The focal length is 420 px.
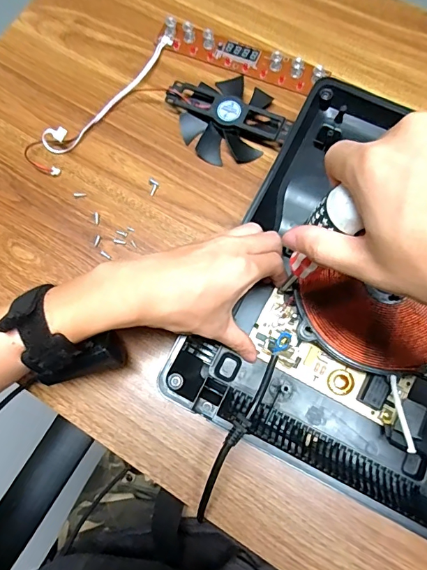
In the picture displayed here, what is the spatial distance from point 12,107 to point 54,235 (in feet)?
0.568

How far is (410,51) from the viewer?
0.495m

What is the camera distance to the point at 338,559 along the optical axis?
1.175ft

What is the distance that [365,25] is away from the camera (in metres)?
0.506

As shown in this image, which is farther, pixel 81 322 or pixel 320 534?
pixel 320 534

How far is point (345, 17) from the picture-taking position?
511mm

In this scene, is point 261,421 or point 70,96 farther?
point 70,96

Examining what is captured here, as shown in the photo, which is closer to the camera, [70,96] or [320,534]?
[320,534]

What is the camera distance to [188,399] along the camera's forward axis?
13.71 inches

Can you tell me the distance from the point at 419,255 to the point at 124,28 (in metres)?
0.500

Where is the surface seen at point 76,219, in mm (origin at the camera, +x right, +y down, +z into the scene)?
(-147, -70, 451)

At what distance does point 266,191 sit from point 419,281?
0.233 m

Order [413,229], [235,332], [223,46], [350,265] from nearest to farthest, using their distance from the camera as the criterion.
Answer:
[413,229], [350,265], [235,332], [223,46]

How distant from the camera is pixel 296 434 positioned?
1.222 ft

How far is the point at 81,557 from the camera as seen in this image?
40.5 centimetres

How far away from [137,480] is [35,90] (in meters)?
0.496

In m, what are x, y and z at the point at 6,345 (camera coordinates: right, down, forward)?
(-0.145, 0.042, 0.294)

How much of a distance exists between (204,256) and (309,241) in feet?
0.393

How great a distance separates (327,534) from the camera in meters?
0.363

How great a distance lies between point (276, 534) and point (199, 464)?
88 mm

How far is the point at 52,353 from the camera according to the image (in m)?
0.307

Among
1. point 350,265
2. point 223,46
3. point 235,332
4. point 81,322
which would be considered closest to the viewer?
point 350,265

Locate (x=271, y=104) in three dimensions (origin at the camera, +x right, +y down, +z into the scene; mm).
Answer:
(65, -203, 472)
